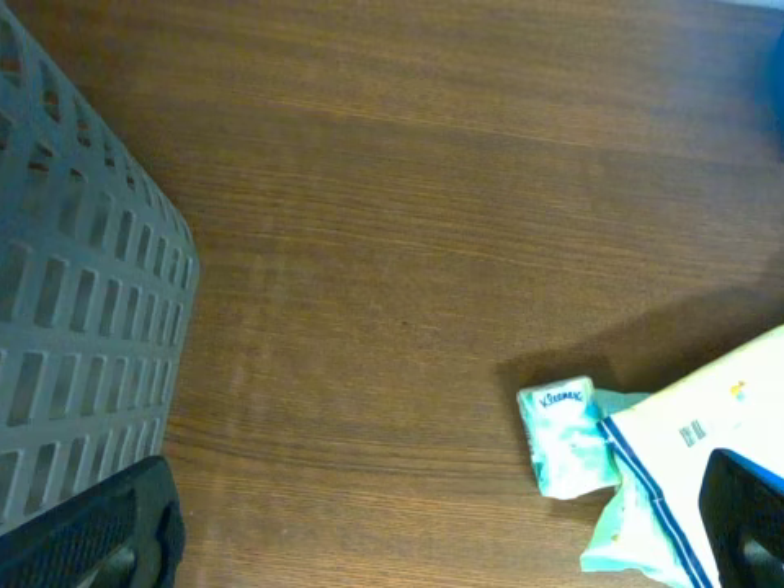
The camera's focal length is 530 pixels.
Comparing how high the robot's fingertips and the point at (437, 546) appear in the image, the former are higher.
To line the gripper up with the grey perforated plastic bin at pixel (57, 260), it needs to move 6.0 inches left.
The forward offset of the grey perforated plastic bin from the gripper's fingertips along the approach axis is 4.8 inches.
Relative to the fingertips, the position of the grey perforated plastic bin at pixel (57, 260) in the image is higher.
